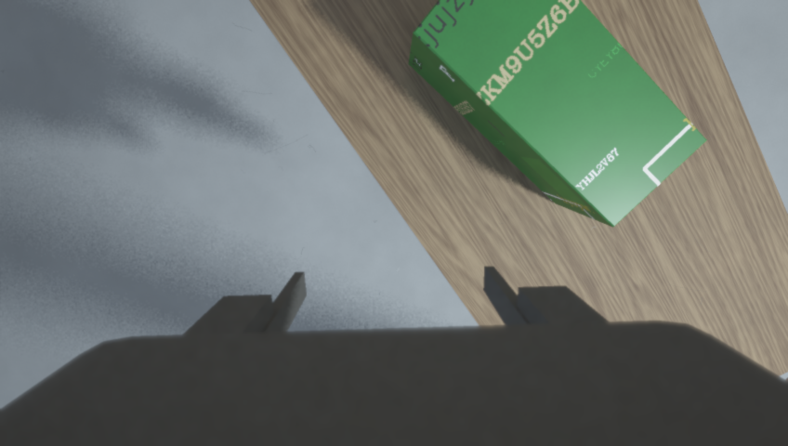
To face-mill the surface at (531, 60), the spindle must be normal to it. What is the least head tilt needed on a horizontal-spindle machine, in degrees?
90 degrees.
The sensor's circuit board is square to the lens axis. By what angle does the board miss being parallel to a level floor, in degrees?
14 degrees.
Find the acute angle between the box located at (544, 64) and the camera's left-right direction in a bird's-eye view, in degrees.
41 degrees.
